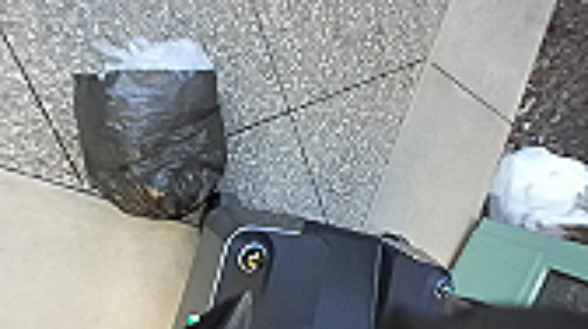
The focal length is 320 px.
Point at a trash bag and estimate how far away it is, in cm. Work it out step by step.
Location: (148, 113)
Endpoints: (150, 71), (150, 215)
Size in the image = 215 - 71 = 144 px
True size ≈ 28.7 cm
Distance = focal length · true size / size in the image = 320 · 28.7 / 144 = 63.8 cm
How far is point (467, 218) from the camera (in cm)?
127.2
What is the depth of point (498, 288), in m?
1.087
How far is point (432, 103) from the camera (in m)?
1.126
